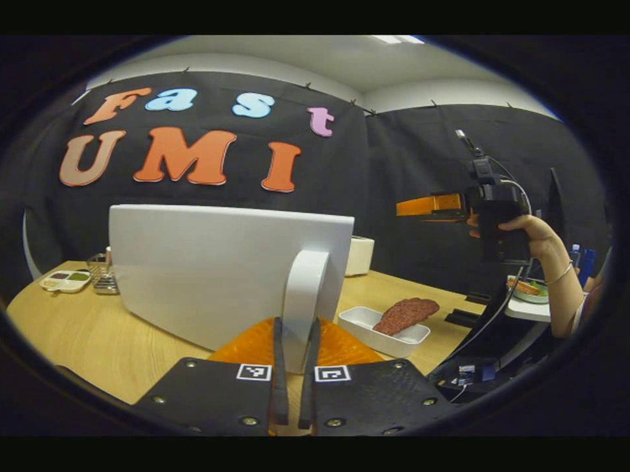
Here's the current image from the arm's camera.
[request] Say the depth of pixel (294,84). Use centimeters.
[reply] Approximately 82.5 centimeters
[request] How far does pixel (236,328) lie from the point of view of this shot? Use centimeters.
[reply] Approximately 17.7 centimeters
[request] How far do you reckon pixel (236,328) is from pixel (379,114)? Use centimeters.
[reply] Approximately 137.3 centimeters
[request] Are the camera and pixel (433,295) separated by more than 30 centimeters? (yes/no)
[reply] Yes
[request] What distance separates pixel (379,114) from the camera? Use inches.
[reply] Approximately 41.1 inches
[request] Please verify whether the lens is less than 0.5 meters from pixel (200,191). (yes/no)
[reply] No
